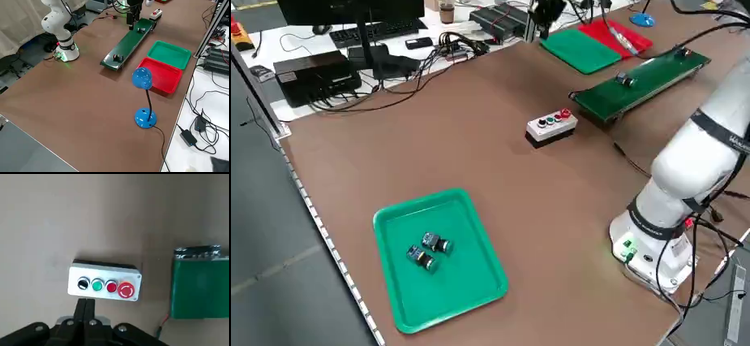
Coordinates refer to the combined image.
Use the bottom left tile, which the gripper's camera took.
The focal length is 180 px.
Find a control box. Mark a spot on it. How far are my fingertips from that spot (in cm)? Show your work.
Where the fingertips would meet: pixel (87, 308), depth ~ 15.6 cm
Control box: pixel (104, 285), depth ~ 41.9 cm
Ahead = object depth - fingertip depth = 41.9 - 15.6 = 26.3 cm
Right of the fingertips ~ 2.6 cm
Down from the fingertips ~ 3.2 cm
Distance = sqrt(ahead**2 + right**2 + down**2) = sqrt(26.3**2 + 2.6**2 + 3.2**2) = 26.6 cm
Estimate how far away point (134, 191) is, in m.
0.441
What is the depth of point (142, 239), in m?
0.467
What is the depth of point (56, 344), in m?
0.081
